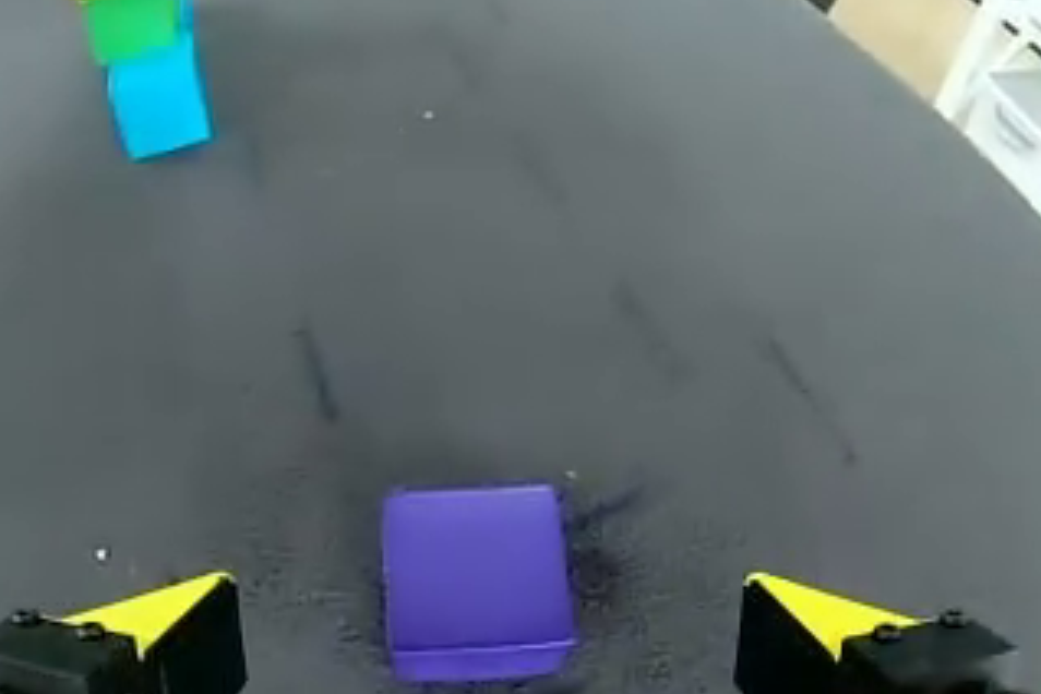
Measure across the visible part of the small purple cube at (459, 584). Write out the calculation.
Actual size ≈ 2.9 cm
Endpoints: (384, 589), (567, 579)
Size in the image = √((567 - 384)² + (589 - 579)²) = 183 px
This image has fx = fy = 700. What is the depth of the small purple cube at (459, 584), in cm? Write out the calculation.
Distance from the camera = focal length × actual size / size in the image = 700 × 2.9 / 183 = 11.1 cm
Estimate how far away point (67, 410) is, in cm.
14.9
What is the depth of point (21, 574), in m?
0.123
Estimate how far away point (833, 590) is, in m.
0.137
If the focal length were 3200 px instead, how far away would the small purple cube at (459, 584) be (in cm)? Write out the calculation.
Distance from the camera = focal length × actual size / size in the image = 3200 × 2.9 / 183 = 50.7 cm
